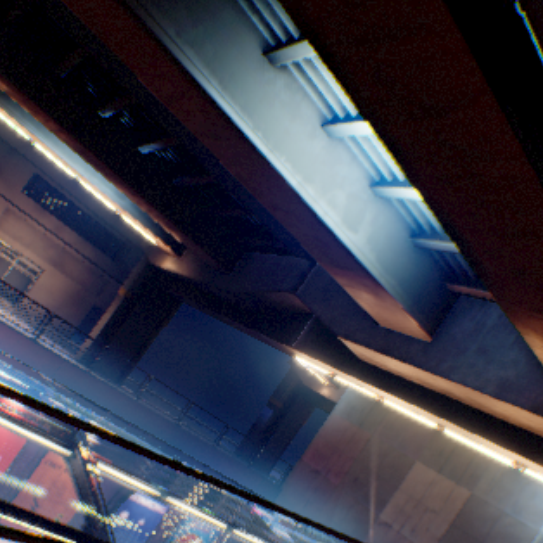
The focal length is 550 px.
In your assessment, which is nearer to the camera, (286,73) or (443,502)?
(286,73)

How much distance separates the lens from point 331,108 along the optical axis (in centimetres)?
1124

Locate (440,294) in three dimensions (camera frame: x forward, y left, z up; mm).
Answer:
(14177, -4223, -684)

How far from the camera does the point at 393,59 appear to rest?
21.7 feet

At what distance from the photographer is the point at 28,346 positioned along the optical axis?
20.4 meters

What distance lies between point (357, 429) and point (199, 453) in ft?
26.5

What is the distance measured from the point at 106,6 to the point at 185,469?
9.20m

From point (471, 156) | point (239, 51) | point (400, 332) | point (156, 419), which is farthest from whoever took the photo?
point (156, 419)

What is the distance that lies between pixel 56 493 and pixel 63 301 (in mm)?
21714

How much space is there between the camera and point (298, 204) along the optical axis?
12.1m

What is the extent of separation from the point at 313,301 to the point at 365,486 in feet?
37.1

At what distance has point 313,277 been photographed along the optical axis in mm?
19440

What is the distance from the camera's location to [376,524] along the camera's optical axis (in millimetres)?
23072

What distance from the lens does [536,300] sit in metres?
9.07

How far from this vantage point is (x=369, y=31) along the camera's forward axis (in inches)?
256

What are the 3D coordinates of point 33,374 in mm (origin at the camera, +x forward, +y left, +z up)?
(15480, 6880, -3013)

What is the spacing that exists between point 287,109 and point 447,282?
19.7 feet

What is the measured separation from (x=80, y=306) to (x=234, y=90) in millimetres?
34617

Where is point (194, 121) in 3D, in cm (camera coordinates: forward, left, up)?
(1174, 156, 288)

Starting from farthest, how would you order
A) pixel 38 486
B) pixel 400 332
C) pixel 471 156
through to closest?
pixel 38 486, pixel 400 332, pixel 471 156

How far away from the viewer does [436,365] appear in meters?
13.6

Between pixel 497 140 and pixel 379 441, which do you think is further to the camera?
pixel 379 441

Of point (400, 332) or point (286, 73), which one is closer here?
point (286, 73)
